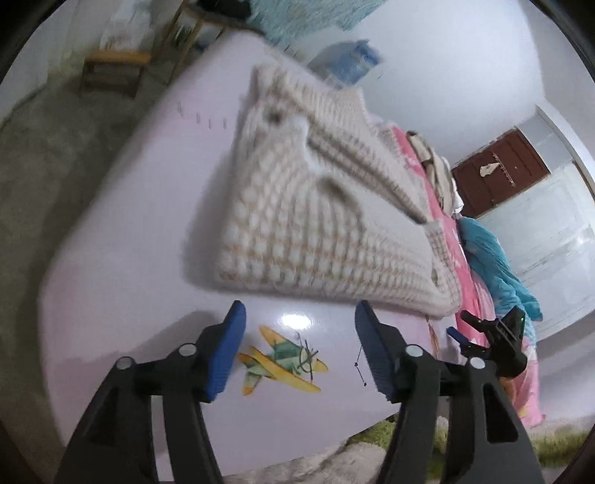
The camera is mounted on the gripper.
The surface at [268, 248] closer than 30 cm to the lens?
yes
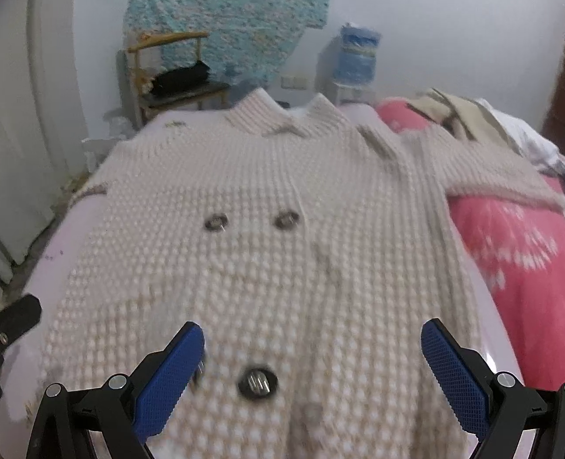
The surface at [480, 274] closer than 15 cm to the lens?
no
